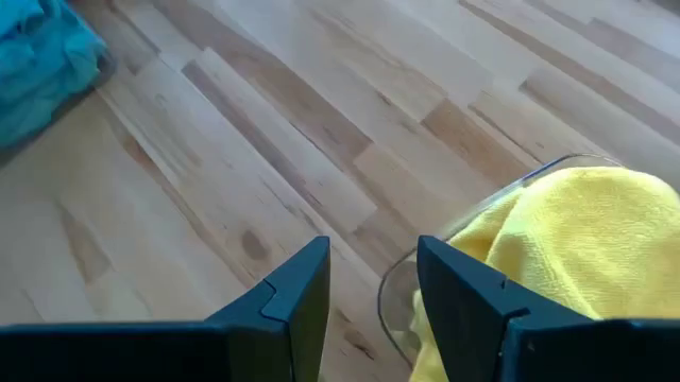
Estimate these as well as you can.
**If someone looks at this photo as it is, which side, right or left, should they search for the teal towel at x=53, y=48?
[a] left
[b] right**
a

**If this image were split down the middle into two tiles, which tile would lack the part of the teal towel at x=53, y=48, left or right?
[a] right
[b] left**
a

